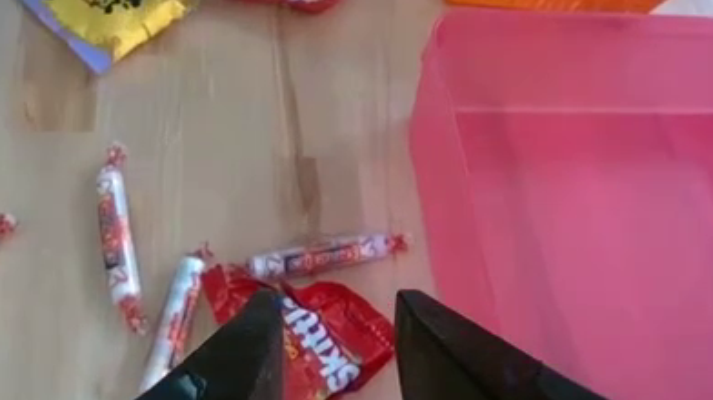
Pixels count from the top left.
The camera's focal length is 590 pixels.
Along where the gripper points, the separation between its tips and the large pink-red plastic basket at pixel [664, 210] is 20 cm.
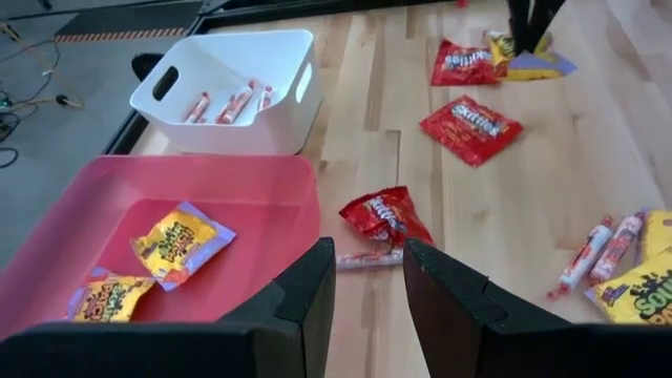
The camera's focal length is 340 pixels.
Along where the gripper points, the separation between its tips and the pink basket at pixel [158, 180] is 25 cm.
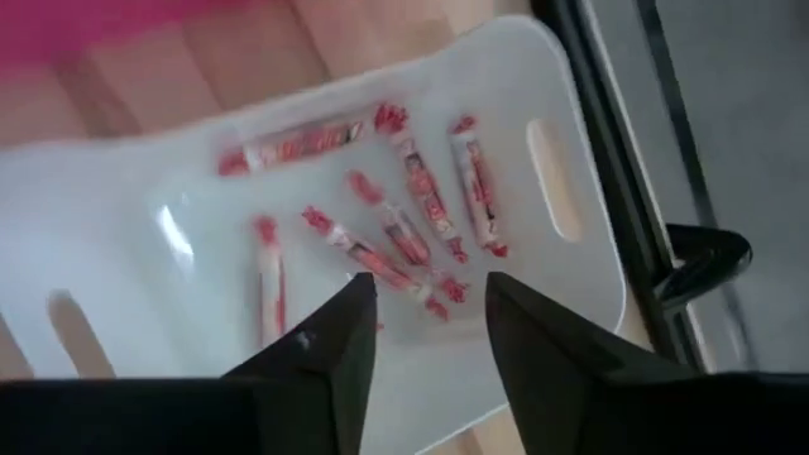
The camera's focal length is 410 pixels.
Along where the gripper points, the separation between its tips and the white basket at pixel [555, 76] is 8 cm.
